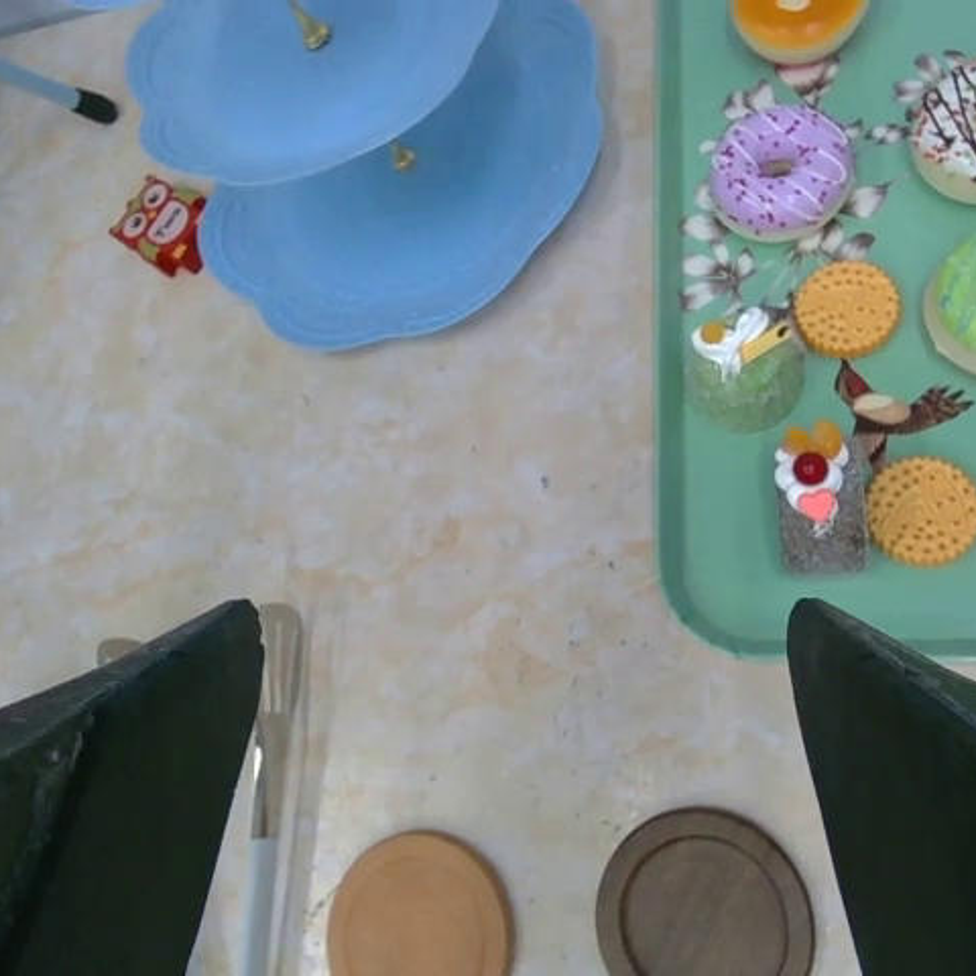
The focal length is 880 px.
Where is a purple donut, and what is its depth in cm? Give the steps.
Pixel: (783, 151)
Endpoints: (712, 173), (852, 173)
Apparent span = 852 - 712 = 140 px
Physical span ≈ 6.5 cm
Depth = focal length × physical span / apparent span = 880 × 6.5 / 140 = 40.9 cm
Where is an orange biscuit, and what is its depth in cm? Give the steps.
Pixel: (848, 295)
Endpoints: (794, 309), (899, 309)
Apparent span = 899 - 794 = 105 px
Physical span ≈ 4.7 cm
Depth = focal length × physical span / apparent span = 880 × 4.7 / 105 = 39.4 cm
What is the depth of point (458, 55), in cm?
39.9
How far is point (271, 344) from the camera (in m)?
0.525
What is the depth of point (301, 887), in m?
0.423
